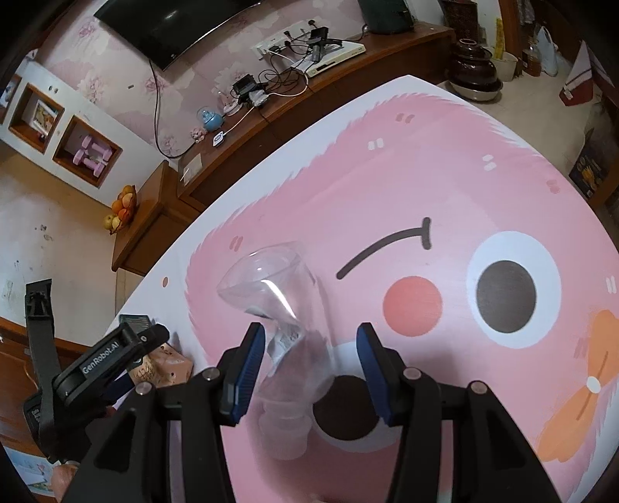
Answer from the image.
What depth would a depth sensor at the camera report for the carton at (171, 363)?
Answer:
15.6 cm
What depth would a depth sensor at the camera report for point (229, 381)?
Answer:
7.2 cm
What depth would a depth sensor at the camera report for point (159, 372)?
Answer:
15.1 cm
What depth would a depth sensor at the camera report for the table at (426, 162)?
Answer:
14.2 cm
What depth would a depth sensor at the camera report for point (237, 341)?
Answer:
16.0 cm
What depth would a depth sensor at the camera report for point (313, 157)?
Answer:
19.0 cm
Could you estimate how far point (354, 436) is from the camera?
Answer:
10.5 cm
